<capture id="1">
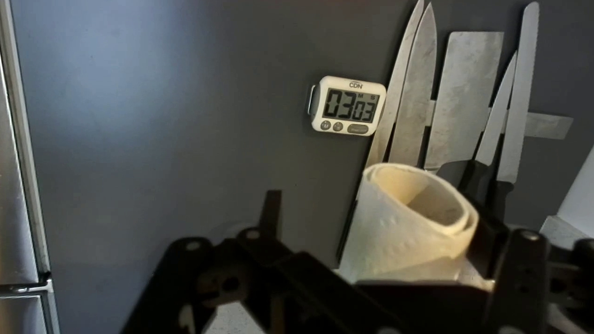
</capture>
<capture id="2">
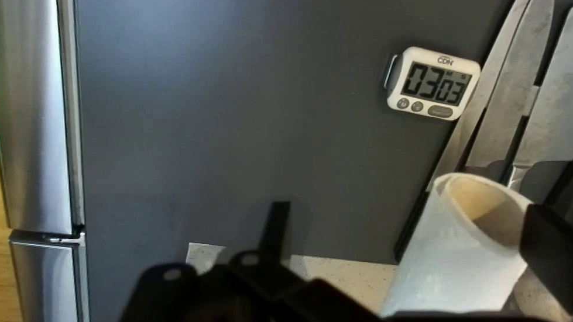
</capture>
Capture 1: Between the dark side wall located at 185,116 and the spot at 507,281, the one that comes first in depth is the spot at 507,281.
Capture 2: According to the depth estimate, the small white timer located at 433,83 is 40.0 cm from the camera.
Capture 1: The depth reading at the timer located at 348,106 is 38.4 cm.
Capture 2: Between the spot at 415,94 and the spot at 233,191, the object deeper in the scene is the spot at 233,191.
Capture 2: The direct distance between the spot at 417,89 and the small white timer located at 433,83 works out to 1.6 cm.
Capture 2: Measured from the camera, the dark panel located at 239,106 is 43.5 cm away.
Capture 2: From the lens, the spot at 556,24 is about 39.2 cm away.
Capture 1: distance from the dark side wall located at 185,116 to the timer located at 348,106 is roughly 17.9 cm
